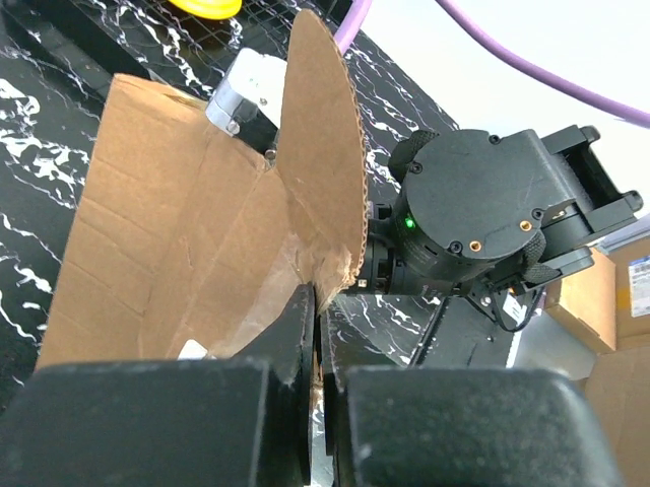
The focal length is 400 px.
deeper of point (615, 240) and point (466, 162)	point (615, 240)
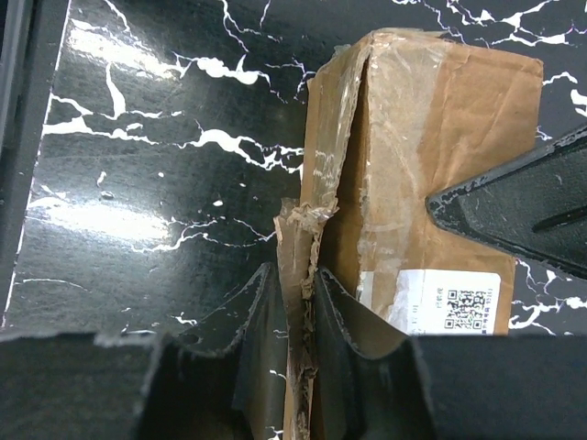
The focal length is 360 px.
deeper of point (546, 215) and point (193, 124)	point (193, 124)
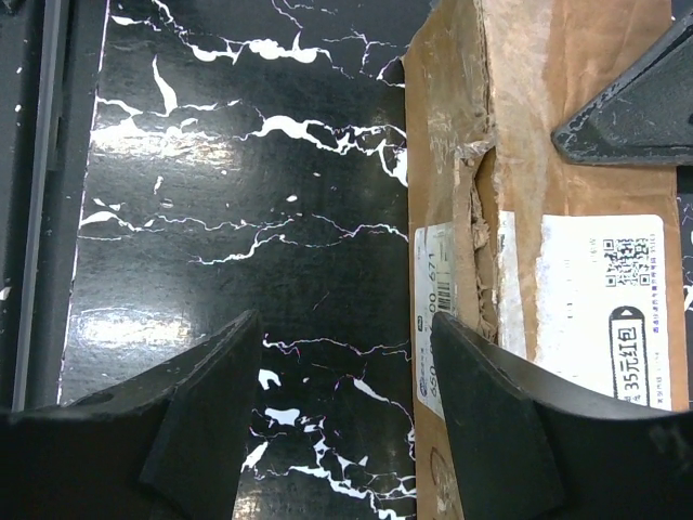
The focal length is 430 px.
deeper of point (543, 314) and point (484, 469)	point (543, 314)
